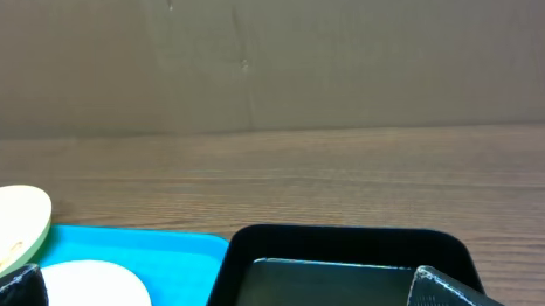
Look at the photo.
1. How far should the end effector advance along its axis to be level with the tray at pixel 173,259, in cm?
approx. 22.8 cm
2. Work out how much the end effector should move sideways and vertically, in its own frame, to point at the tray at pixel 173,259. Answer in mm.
54 mm to the left and 191 mm down
